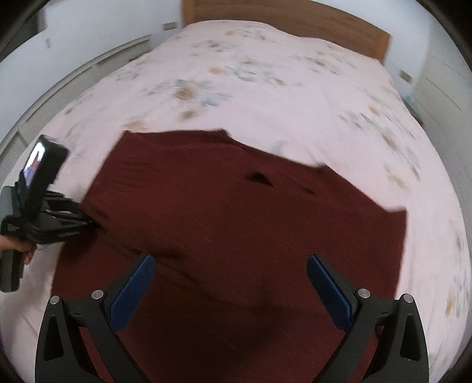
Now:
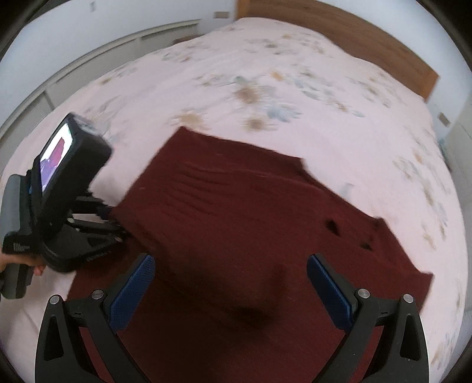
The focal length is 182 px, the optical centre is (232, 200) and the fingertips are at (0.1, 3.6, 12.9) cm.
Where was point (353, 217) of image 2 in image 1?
[287, 168]
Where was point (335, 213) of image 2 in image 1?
[263, 166]
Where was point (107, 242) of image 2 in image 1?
[75, 224]
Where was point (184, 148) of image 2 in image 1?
[125, 146]
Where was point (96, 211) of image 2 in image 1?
[67, 208]
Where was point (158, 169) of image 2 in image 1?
[109, 167]
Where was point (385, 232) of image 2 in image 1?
[332, 177]
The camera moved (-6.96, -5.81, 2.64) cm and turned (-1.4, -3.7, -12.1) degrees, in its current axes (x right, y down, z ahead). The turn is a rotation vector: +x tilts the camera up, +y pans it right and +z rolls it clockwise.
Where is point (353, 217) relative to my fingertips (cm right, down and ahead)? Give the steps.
In image 1: (287, 168)
Lens distortion: too large to triangulate
Depth by eye: about 21.7 cm
Right of the camera: about 17.2 cm
Down from the camera: about 2.5 cm
Offset = (right, down, depth) - fingertips = (17.2, 2.5, 21.7) - (0.1, 3.6, 12.9) = (17.1, -1.1, 8.8) cm
Is that point where the fingertips would close? no
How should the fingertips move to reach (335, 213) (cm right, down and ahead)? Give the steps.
In image 1: (263, 166)
Lens distortion: too large to triangulate
Depth by eye: about 21.7 cm
Right of the camera: about 13.9 cm
Down from the camera: about 1.8 cm
Offset = (right, down, depth) - fingertips = (13.9, 1.8, 21.7) - (0.1, 3.6, 12.9) = (13.8, -1.8, 8.8) cm
Is that point where the fingertips would close? no
